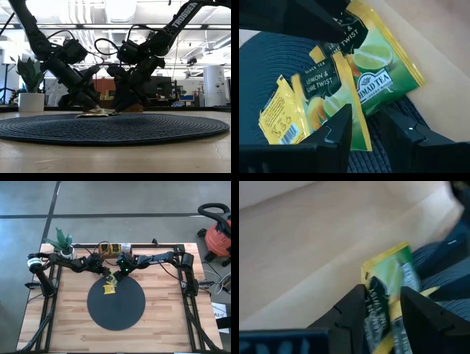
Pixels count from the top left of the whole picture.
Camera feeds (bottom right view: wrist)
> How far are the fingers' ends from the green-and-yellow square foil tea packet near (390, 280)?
2 centimeters
